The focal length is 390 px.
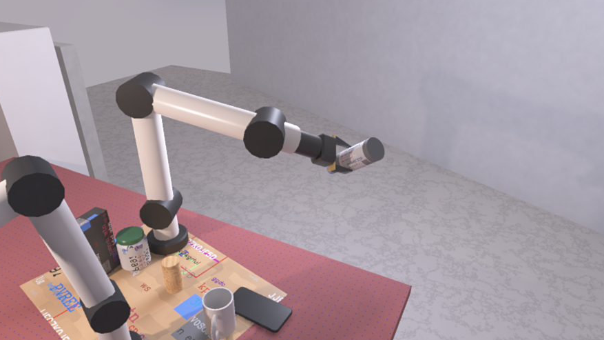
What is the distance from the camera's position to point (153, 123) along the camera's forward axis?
0.940 metres

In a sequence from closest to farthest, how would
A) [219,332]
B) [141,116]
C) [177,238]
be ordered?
[219,332] → [141,116] → [177,238]

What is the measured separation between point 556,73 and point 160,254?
8.393 feet

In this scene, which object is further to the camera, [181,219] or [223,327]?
[181,219]

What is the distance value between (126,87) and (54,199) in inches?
15.05

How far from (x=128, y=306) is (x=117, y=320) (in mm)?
30

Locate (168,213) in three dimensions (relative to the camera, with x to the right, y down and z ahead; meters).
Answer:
(-0.352, 0.114, 1.027)

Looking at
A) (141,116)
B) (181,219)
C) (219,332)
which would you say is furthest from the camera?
(181,219)

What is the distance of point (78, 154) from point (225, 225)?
3.502 ft

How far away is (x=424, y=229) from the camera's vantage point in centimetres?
253.0

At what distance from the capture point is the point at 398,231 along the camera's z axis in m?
2.508

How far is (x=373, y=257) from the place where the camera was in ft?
7.475

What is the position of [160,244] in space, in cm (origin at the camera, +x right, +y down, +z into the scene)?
(-38.8, 20.4, 107.1)

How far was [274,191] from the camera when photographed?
2943 mm

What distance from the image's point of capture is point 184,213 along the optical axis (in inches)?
50.01

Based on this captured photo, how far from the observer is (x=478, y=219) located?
2.633 m

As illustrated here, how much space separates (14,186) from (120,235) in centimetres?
49.9

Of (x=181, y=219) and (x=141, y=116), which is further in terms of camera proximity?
(x=181, y=219)

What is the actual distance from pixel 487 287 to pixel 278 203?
4.641 feet

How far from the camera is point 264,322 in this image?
2.859ft

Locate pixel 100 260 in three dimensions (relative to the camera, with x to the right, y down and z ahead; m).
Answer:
(-0.507, 0.227, 0.982)

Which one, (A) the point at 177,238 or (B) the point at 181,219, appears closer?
(A) the point at 177,238

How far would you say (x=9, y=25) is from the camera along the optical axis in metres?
1.647
